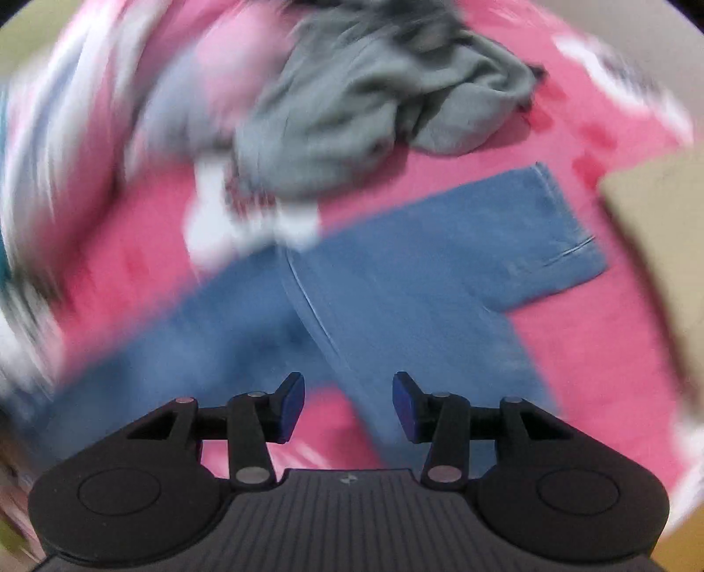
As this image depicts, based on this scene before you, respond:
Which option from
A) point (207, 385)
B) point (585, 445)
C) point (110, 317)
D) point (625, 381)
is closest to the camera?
point (585, 445)

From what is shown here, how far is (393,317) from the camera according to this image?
0.252 meters

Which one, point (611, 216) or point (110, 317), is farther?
point (110, 317)

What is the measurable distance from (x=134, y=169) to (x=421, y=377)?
0.441 metres

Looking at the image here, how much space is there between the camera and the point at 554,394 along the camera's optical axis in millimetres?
211

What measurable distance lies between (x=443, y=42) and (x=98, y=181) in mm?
469

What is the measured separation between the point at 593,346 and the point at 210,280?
368mm

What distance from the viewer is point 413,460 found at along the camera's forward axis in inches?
8.64

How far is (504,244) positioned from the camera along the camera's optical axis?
24.8 cm

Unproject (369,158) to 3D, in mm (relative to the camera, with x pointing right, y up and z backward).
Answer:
(15, 130, -273)

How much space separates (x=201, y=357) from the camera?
0.292 meters

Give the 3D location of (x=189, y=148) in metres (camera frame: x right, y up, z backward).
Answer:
(-0.197, 0.187, -0.327)

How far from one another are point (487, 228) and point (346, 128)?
0.485 feet

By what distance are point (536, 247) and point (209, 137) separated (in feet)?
1.162

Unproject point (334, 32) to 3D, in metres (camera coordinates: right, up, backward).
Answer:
(-0.019, 0.279, -0.251)

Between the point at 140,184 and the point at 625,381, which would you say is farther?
the point at 140,184

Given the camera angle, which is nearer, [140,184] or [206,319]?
[206,319]

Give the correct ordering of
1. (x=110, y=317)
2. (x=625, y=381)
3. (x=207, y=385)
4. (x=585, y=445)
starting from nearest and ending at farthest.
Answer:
(x=585, y=445)
(x=625, y=381)
(x=207, y=385)
(x=110, y=317)

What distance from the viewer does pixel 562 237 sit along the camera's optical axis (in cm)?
23.5

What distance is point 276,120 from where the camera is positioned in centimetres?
28.3

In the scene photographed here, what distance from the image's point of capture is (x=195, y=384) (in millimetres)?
284

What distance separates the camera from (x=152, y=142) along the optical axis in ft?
1.039

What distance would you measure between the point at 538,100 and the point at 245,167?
34.5cm
